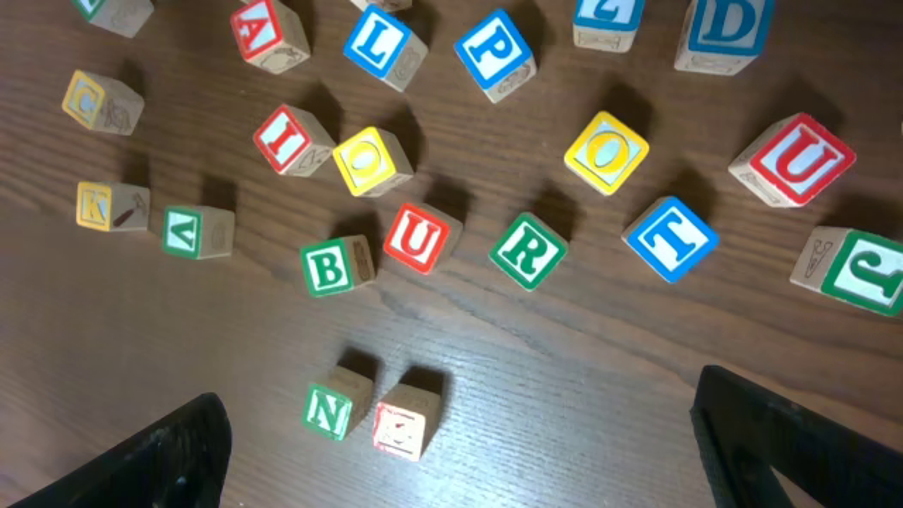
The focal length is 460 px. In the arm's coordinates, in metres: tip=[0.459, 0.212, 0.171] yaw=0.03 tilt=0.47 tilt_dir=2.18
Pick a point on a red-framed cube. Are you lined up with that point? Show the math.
Red-framed cube: pixel (425, 233)
Where the gripper would land: (529, 301)
Error right in the image ≈ -0.053 m
Error up in the image ≈ 0.039 m
Image right, in the arm's axes = (cos(yaw), sin(yaw)) = (cos(0.03), sin(0.03)) = (1.000, 0.030)
Image up, in the arm's axes = (-sin(yaw), cos(yaw)) = (-0.030, 1.000)
Move = error right * image right + error up * image up = -0.053 * (1.000, 0.030) + 0.039 * (-0.030, 1.000) = (-0.054, 0.037) m
New position = tip + move = (0.459, 0.212) + (-0.054, 0.037) = (0.405, 0.249) m
Length of the move = sqrt((-0.054)^2 + 0.037^2) = 0.065 m
Lined up (within 0.02 m)? 0.065 >= 0.02, so no
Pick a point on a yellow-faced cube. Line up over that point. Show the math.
Yellow-faced cube: pixel (114, 203)
Where the gripper would land: (529, 301)
Error right in the image ≈ -0.273 m
Error up in the image ≈ 0.058 m
Image right, in the arm's axes = (cos(yaw), sin(yaw)) = (cos(0.03), sin(0.03)) = (1.000, 0.030)
Image up, in the arm's axes = (-sin(yaw), cos(yaw)) = (-0.030, 1.000)
Move = error right * image right + error up * image up = -0.273 * (1.000, 0.030) + 0.058 * (-0.030, 1.000) = (-0.275, 0.050) m
New position = tip + move = (0.459, 0.212) + (-0.275, 0.050) = (0.184, 0.262) m
Length of the move = sqrt((-0.275)^2 + 0.050^2) = 0.280 m
Lined up already (within 0.02 m)? 0.280 >= 0.02, so no
